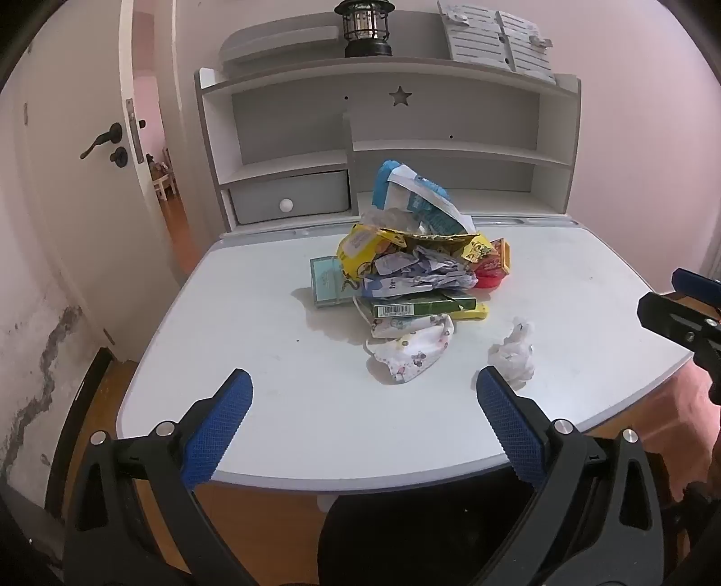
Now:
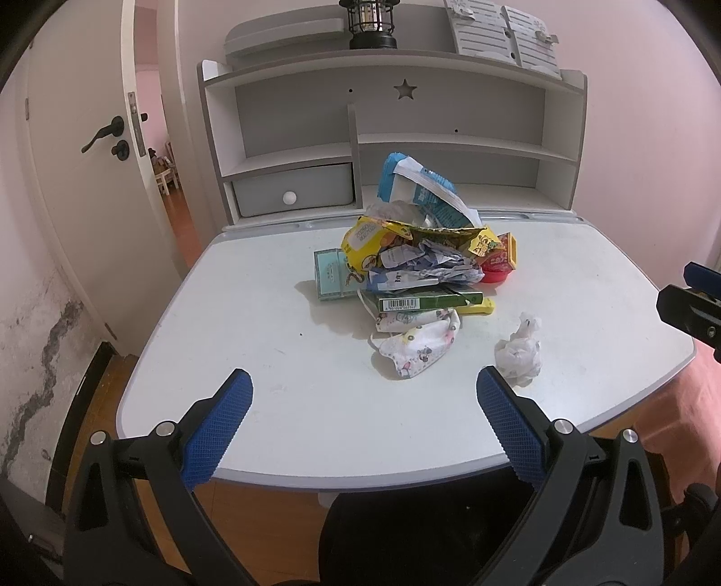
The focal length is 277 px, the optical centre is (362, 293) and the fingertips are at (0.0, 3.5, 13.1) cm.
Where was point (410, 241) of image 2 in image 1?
[404, 248]
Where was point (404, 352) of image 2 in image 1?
[398, 357]
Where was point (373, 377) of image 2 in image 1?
[368, 382]
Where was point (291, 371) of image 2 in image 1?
[288, 376]
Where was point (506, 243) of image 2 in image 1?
[500, 249]
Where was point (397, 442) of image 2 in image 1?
[393, 444]
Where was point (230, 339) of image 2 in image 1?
[226, 343]
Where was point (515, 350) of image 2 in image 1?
[508, 353]
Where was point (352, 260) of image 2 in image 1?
[347, 267]
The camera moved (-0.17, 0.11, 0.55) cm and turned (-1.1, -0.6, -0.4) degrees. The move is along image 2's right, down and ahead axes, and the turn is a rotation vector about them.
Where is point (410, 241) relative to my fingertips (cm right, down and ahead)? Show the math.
In image 1: (404, 248)
Lens distortion: small
With the camera's turn undone = (404, 248) rotated by (1.1, 0.6, 0.4) degrees = (407, 243)
Shift in x = 407 − 410 = -3 px, too small to triangulate
Depth by eye ≈ 27.3 cm
Right of the camera ≈ 4.8 cm
Down from the camera ≈ -5.3 cm
Offset = (right, down, depth) − fingertips = (4.8, -5.3, 27.3) − (0.0, 3.5, 13.1) = (4.8, -8.8, 14.2) cm
Would the fingertips close on that exact spot? no
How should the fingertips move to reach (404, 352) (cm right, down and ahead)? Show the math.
In image 1: (398, 357)
Lens distortion: small
With the camera's turn undone = (398, 357) rotated by (1.1, 0.6, 0.4) degrees = (400, 352)
Shift in x = 400 − 404 = -4 px, too small to triangulate
Depth by eye ≈ 22.6 cm
Right of the camera = (x − centre x) × depth ÷ focal length = (404 − 362) × 22.6 ÷ 277 = 3.4 cm
Down from the camera = (y − centre y) × depth ÷ focal length = (352 − 293) × 22.6 ÷ 277 = 4.8 cm
Offset = (right, down, depth) − fingertips = (3.4, 4.8, 22.6) − (0.0, 3.5, 13.1) = (3.4, 1.3, 9.5) cm
Would the fingertips close on that exact spot? no
